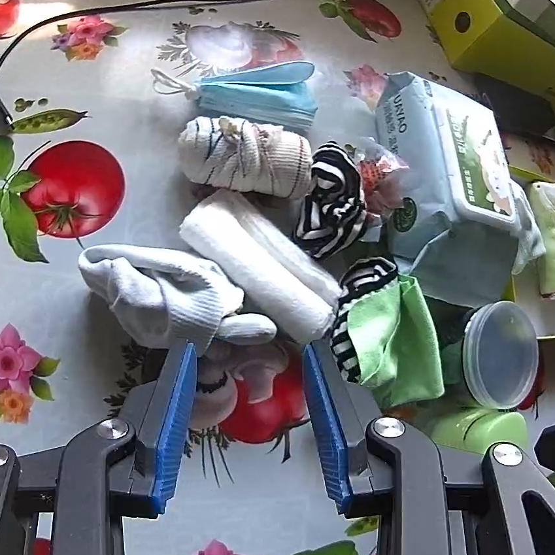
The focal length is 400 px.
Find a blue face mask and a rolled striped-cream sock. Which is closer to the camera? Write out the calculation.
Blue face mask: pixel (262, 93), depth: about 25.9 cm
Rolled striped-cream sock: pixel (249, 158), depth: about 22.6 cm
Compare the depths: 22.6 < 25.9
Closer to the camera: rolled striped-cream sock
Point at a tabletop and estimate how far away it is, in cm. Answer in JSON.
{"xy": [161, 539], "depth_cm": 18.9}
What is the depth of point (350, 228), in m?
0.237
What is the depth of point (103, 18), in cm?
28.0
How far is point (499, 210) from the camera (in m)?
0.232
